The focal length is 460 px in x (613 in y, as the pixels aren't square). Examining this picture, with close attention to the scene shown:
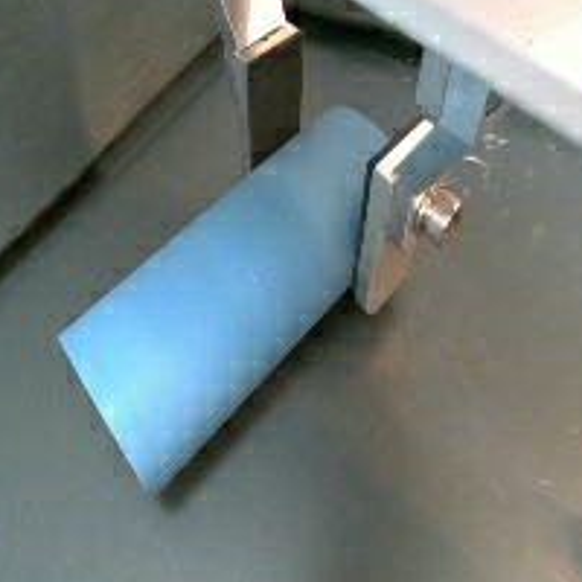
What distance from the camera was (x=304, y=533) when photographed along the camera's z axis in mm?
115

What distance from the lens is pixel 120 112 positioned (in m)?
0.20

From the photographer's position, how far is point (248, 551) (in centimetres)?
11.3

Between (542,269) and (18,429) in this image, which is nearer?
(18,429)

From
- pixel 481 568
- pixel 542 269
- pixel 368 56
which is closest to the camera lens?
pixel 481 568

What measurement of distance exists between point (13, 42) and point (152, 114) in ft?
0.18

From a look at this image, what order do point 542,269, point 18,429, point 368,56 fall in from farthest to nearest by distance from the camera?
1. point 368,56
2. point 542,269
3. point 18,429

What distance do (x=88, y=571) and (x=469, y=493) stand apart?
3.93 inches

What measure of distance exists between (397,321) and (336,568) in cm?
6.2

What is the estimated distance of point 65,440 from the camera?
13.1cm

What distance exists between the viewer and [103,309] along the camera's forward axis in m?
0.12

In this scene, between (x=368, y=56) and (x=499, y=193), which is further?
(x=368, y=56)

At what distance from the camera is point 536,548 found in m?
0.11

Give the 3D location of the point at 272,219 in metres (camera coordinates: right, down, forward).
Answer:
(-0.006, -0.016, 0.139)

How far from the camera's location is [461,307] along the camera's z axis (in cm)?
14.9

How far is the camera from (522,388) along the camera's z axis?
0.436 feet

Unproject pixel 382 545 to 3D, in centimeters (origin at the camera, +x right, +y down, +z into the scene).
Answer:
(2.3, 4.8, 11.3)

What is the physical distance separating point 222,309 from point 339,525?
0.175ft

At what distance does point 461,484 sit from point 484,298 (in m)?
0.05

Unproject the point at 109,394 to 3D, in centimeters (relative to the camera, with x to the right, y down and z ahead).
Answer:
(-4.6, 2.0, 11.4)

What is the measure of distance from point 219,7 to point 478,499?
0.422ft

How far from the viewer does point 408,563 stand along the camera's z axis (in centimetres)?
11.0

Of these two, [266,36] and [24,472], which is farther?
[266,36]
